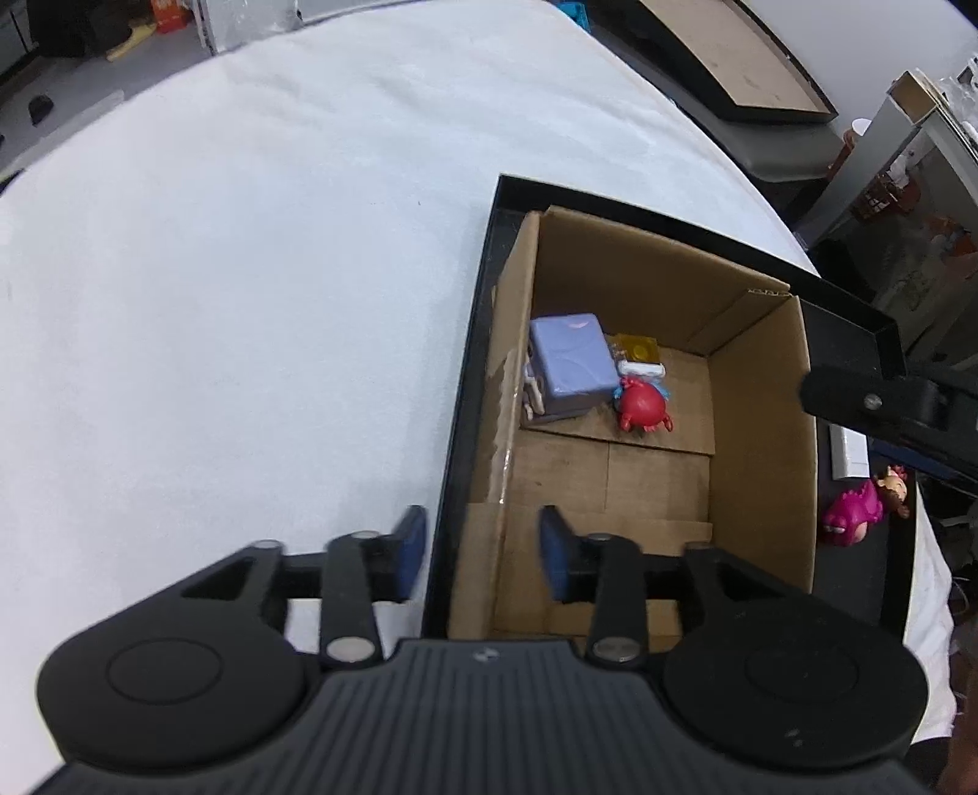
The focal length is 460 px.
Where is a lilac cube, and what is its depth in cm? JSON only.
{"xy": [572, 360], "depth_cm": 21.2}
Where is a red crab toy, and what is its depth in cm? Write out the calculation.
Position in the image: (640, 404)
Opposite edges: (645, 382), (645, 430)
Size in the image = 430 - 382 = 48 px
Real size ≈ 2.6 cm
Depth = focal length × real size / size in the image = 460 × 2.6 / 48 = 24.9 cm
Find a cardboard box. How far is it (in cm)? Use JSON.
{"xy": [731, 479], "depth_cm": 23.1}
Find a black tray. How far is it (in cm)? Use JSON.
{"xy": [843, 572], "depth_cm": 26.0}
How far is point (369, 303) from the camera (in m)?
0.266
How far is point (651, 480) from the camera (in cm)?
25.1
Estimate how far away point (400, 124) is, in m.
0.318
